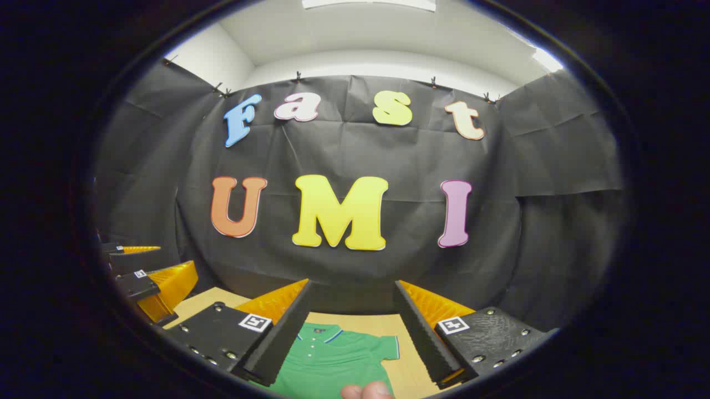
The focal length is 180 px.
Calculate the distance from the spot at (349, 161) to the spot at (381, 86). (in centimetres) 56.8 cm
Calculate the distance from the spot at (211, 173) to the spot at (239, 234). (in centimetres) 38.6 cm
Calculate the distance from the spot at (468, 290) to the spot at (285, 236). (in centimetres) 84.3 cm
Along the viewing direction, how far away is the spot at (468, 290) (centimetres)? 60.2 cm
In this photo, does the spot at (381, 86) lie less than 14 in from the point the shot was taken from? no
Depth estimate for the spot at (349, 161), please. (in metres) 0.682 m
